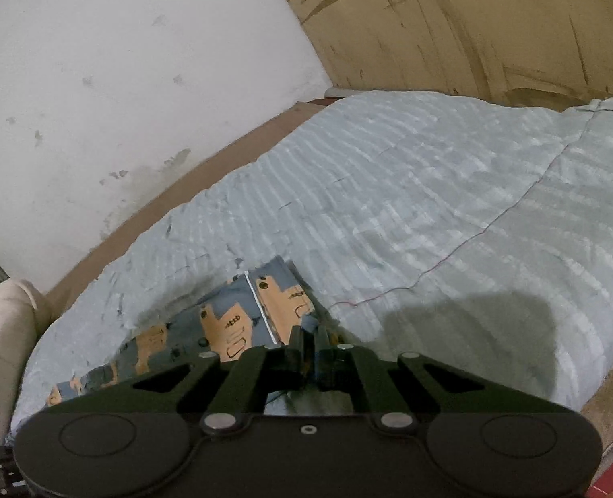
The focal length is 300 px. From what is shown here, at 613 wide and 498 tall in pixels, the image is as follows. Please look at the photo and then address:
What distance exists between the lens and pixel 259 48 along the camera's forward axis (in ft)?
3.688

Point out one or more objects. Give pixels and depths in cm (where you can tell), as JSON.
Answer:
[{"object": "cream cushion", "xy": [7, 330]}, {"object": "quilt", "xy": [425, 210], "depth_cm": 22.5}, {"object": "white wall", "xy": [125, 85], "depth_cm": 104.0}, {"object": "pants", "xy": [241, 313], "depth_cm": 21.6}]

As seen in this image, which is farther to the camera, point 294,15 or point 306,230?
point 294,15

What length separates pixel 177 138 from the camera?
4.070 ft

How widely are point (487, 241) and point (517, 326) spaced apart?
68 millimetres

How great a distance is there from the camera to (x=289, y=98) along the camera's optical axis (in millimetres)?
1276

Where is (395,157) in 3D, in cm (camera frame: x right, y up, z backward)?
(10.1, 10.5, -32.2)

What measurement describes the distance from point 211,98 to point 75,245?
1.095m

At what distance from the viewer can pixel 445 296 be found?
160 millimetres

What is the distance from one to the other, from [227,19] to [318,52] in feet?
1.462

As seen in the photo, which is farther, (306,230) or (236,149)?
(236,149)

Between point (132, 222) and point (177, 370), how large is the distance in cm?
133.1

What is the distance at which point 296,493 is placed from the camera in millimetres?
35

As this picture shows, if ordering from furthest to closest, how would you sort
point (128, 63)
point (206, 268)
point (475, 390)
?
point (128, 63) → point (206, 268) → point (475, 390)

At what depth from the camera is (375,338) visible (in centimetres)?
16.4

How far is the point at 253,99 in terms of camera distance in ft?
4.072

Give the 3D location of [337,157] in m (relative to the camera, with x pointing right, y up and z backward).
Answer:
(0.042, 0.126, -0.400)

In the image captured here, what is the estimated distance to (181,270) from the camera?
37.9 cm
